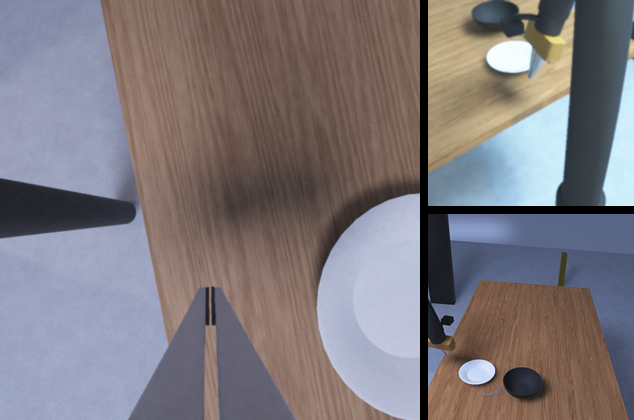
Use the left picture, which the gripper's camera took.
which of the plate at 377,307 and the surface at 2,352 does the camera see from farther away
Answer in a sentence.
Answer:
Of the plate at 377,307 and the surface at 2,352, the one with the larger depth is the surface at 2,352.
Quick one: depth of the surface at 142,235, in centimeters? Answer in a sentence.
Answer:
The estimated depth of the surface at 142,235 from the camera is 102.3 cm.
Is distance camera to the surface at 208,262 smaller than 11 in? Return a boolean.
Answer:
True
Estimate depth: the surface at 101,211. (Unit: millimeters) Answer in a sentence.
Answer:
Seen from the camera, the surface at 101,211 lies at a depth of 669 mm.
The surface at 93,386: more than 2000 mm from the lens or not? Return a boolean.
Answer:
False
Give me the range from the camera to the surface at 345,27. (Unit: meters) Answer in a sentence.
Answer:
The estimated depth of the surface at 345,27 from the camera is 0.194 m.
